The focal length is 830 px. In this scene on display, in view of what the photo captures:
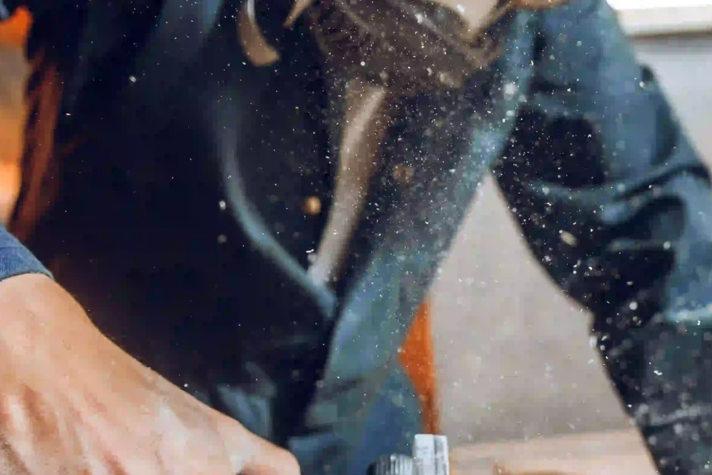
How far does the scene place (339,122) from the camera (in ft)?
1.56

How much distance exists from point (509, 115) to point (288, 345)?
214mm

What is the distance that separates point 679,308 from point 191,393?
382 millimetres

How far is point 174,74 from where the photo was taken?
0.48 meters

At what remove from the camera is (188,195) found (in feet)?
1.63

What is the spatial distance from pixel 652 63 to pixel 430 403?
0.64 m

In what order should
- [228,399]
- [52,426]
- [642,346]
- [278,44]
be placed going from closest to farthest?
[52,426] < [278,44] < [228,399] < [642,346]

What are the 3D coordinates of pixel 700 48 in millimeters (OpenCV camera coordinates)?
(427, -235, 987)

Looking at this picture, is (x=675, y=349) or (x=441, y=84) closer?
(x=441, y=84)

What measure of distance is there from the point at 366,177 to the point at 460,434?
227 millimetres

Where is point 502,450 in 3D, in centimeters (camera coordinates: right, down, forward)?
(12, 17, 64)

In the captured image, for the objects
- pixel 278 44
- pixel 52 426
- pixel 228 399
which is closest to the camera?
pixel 52 426

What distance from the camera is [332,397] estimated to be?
0.60 metres

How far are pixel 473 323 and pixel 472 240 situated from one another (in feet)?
0.27

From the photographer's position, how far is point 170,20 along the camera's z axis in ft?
1.53

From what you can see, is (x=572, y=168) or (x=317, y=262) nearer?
(x=317, y=262)

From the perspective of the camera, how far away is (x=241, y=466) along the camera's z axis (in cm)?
44

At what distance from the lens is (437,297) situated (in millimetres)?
663

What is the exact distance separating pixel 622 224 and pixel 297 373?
0.32 m

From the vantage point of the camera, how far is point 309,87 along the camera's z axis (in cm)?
47

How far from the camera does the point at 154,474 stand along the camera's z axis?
0.36m

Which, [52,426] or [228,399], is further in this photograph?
[228,399]

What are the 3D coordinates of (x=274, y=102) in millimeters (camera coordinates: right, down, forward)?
(-41, -73, 471)
